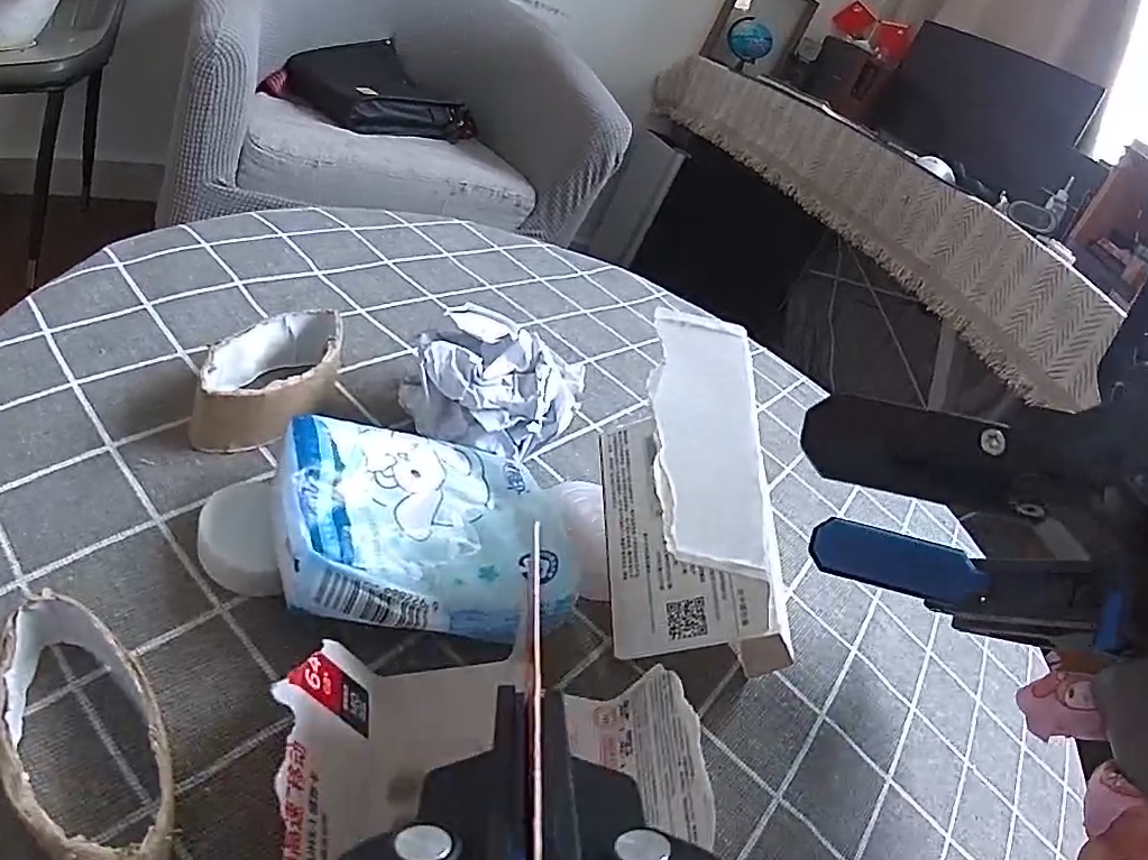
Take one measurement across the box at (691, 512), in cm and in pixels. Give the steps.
Actual size ≈ 8.7 cm
Opposite edges: (675, 312), (703, 646)
Size in pixels = √((703 − 675)² + (646 − 312)²) = 335 px
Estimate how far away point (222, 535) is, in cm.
15.5
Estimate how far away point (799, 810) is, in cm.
17.0
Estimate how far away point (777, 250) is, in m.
1.535
